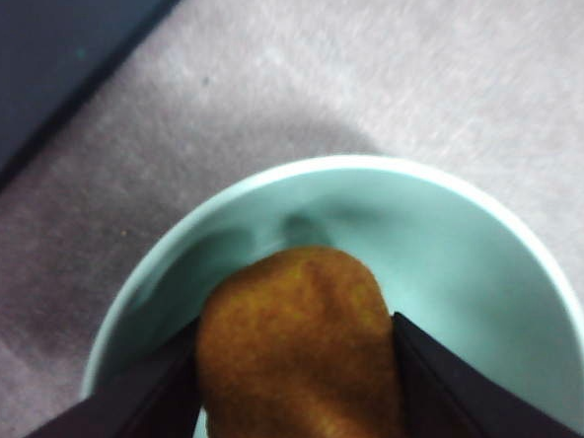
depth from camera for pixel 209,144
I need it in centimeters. 16
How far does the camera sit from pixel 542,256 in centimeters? 11
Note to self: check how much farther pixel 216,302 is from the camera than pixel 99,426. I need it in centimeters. 3
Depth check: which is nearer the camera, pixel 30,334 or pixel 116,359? pixel 116,359
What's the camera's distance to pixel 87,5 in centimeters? 15
